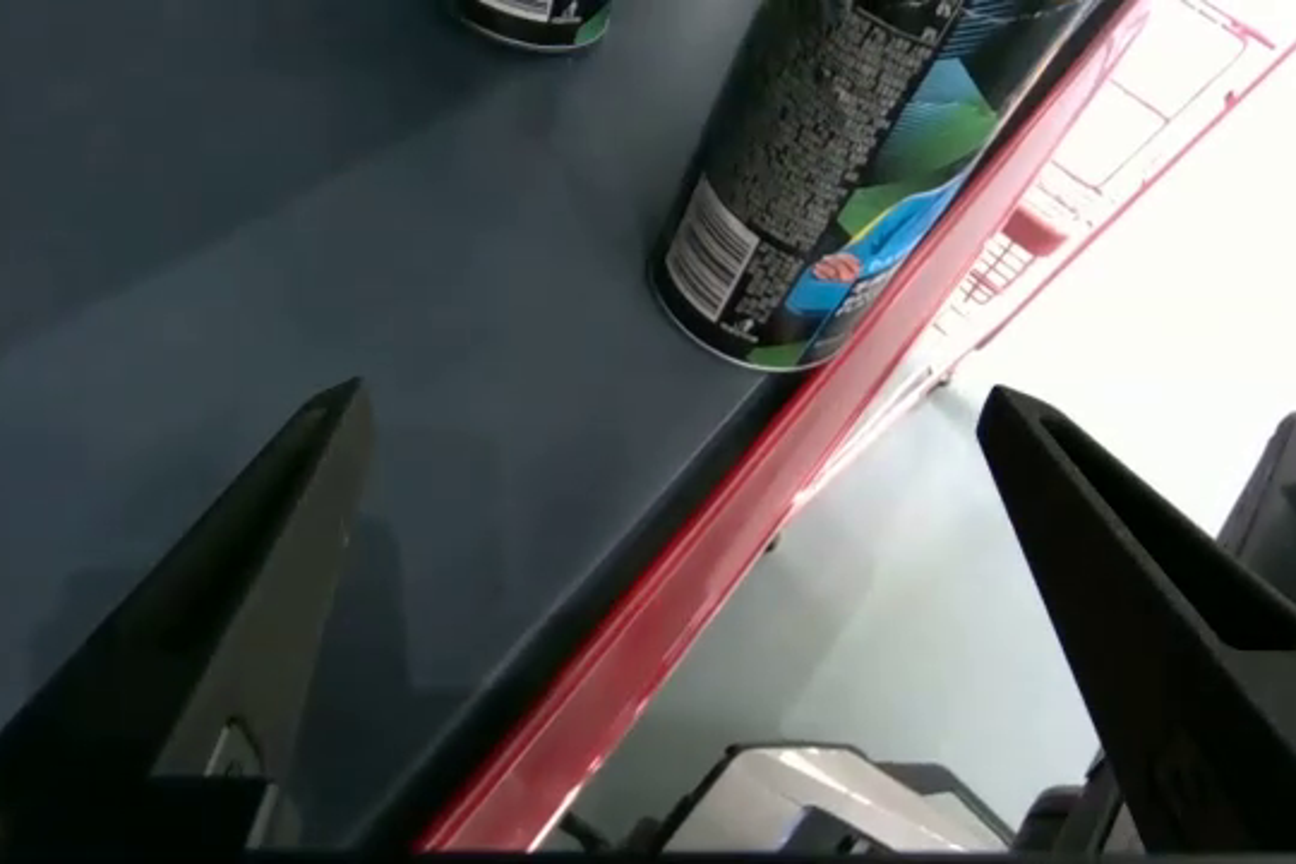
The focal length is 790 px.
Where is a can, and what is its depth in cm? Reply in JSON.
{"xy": [877, 85], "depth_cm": 15.2}
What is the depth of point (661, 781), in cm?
99.4
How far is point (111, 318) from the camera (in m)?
0.191
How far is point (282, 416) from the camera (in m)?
0.186
